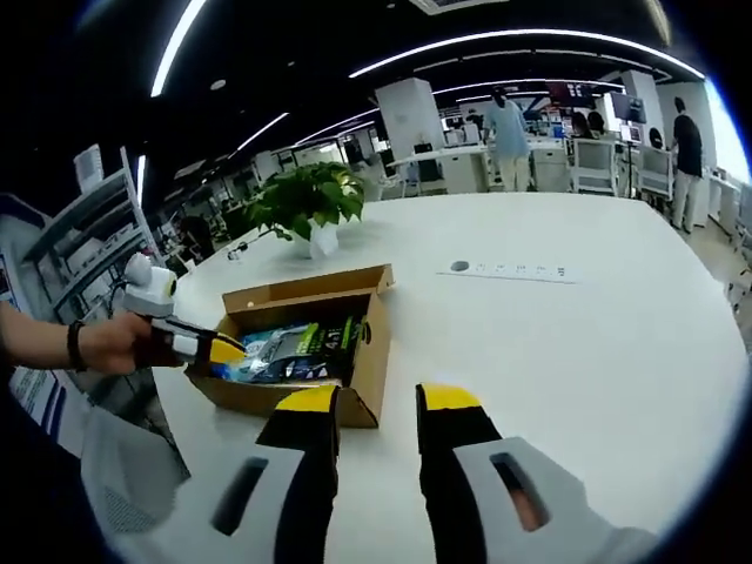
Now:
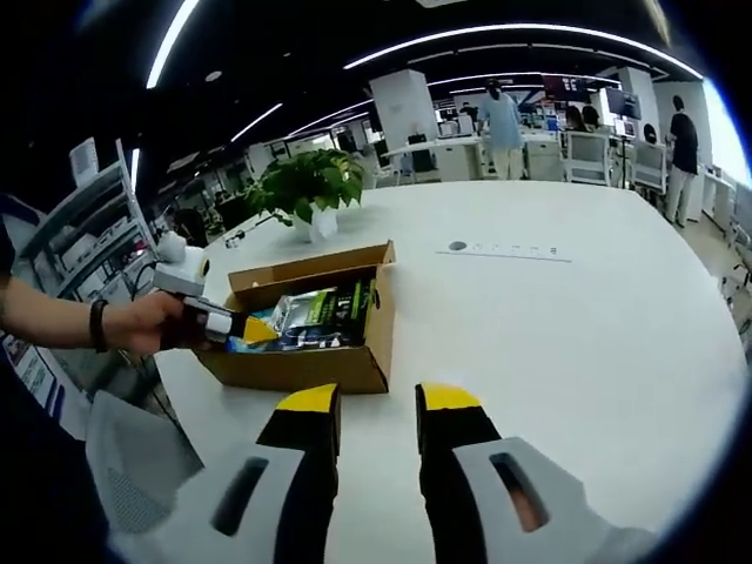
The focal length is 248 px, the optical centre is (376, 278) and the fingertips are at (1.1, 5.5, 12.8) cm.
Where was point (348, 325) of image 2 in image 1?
[337, 356]
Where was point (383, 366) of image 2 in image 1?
[373, 402]
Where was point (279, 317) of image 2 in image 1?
[268, 349]
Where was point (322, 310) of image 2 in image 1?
[311, 342]
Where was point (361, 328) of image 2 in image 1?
[350, 359]
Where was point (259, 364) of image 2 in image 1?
[249, 390]
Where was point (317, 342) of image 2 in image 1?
[305, 371]
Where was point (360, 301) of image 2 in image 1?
[350, 333]
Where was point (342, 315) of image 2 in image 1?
[332, 346]
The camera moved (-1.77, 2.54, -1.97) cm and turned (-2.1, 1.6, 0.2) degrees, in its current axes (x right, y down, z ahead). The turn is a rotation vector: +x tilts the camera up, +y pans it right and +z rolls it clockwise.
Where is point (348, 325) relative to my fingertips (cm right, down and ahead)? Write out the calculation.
Same point in image 1: (337, 356)
Lens distortion: too large to triangulate
Depth: about 29.2 cm
Right of the camera: about -3.4 cm
Down from the camera: about 5.7 cm
From the fingertips = (right, down, depth) - fingertips = (-3.4, 5.7, 29.2) - (1.1, 5.5, 12.8) = (-4.5, 0.2, 16.4) cm
Between the fingers? no
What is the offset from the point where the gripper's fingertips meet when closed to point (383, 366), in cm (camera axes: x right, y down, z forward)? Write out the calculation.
Same point in image 1: (373, 402)
Lens distortion: too large to triangulate
Depth: about 26.8 cm
Right of the camera: about 0.8 cm
Down from the camera: about 9.9 cm
From the fingertips = (right, down, depth) - fingertips = (0.8, 9.9, 26.8) - (1.1, 5.5, 12.8) = (-0.3, 4.4, 14.0) cm
Between the fingers? no
